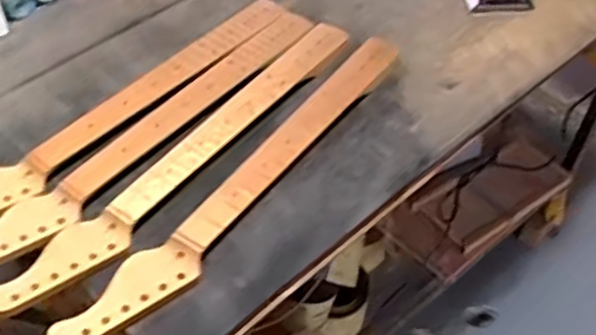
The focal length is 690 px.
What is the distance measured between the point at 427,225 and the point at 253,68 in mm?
750

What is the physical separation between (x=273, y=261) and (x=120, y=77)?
15.51 inches

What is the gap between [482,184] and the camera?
1605mm

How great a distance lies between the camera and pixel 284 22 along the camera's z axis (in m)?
1.081

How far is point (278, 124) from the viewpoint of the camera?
0.949m

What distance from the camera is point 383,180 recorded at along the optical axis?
2.976ft

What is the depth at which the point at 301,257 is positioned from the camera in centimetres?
83.1

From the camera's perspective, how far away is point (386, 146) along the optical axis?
95.3 centimetres

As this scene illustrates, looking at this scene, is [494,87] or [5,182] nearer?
[5,182]

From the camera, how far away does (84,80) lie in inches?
39.98

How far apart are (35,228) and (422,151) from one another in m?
0.518

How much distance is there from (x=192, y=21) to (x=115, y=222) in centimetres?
41.8

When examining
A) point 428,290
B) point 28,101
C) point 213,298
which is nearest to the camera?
point 213,298

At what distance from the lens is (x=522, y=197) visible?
1.595 m

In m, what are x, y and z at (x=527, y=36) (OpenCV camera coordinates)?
(0.356, -0.204, 1.113)

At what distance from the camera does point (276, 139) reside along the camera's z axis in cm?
91.1

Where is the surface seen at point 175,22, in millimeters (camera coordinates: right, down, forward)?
(-201, -236, 1107)

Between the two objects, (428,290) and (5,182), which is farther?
(428,290)

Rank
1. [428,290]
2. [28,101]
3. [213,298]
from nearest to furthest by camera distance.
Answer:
[213,298], [28,101], [428,290]

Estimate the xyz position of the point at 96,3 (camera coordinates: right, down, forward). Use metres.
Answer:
(-0.337, -0.273, 1.129)

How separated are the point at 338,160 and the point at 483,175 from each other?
740 mm

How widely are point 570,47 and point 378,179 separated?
0.430 metres
